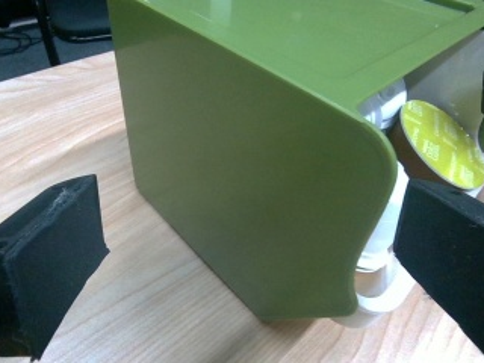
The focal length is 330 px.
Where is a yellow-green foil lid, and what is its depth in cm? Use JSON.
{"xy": [443, 145], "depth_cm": 15.8}
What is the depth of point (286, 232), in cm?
11.8
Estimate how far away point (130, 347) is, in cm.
15.8
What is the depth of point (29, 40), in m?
1.649
